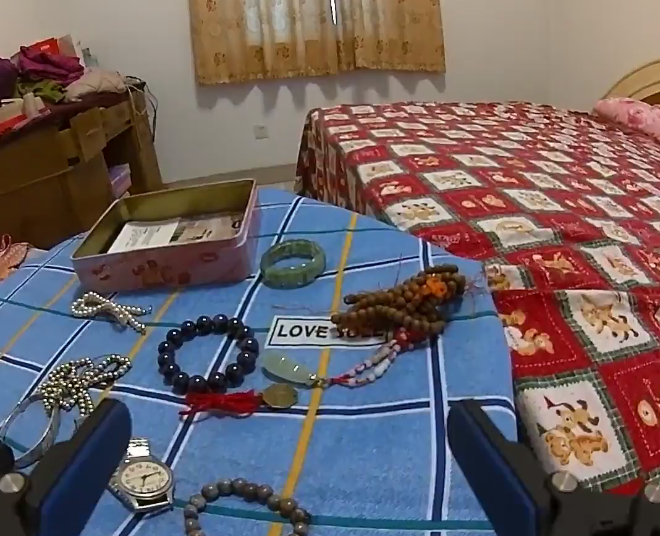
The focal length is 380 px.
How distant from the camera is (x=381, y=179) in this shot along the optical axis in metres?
0.622

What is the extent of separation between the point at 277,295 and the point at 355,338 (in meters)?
0.090

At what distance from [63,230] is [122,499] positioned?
127.0cm

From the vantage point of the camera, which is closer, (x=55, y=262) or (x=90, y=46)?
(x=55, y=262)

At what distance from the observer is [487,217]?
0.458 meters

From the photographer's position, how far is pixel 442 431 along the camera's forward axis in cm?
19.4

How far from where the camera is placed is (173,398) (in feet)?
0.779

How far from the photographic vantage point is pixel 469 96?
223.1 centimetres

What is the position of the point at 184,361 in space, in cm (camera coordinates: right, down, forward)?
(-11.1, 7.2, 27.0)

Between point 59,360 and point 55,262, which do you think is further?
point 55,262

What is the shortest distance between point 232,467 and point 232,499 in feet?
0.071

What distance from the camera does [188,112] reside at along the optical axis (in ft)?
6.669

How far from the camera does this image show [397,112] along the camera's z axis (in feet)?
3.880

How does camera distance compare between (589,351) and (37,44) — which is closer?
(589,351)

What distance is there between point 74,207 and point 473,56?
2.392m

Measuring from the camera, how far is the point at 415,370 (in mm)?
242

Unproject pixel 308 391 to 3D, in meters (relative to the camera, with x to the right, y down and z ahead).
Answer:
(-0.014, 0.082, 0.242)
